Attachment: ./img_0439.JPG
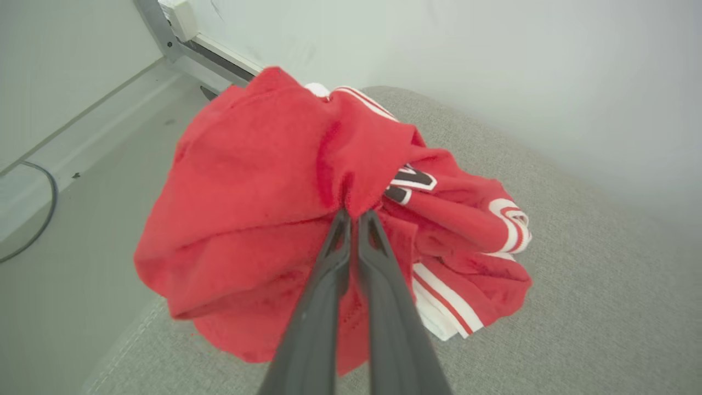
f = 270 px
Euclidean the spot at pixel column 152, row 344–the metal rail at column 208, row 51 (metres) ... 0.621
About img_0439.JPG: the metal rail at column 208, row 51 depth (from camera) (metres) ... 0.574
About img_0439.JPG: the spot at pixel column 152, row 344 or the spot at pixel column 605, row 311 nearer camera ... spot at pixel column 152, row 344
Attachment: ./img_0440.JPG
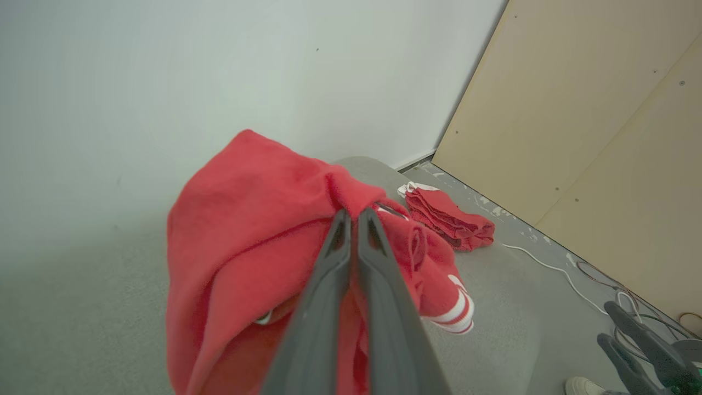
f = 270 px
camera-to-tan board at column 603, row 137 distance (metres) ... 0.841
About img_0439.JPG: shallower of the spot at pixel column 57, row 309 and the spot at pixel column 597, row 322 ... spot at pixel column 597, row 322
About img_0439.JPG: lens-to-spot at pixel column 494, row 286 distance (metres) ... 0.179
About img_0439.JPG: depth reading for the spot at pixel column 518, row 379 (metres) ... 0.178
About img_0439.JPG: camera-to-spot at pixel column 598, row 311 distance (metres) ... 0.207
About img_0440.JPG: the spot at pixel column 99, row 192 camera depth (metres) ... 0.403
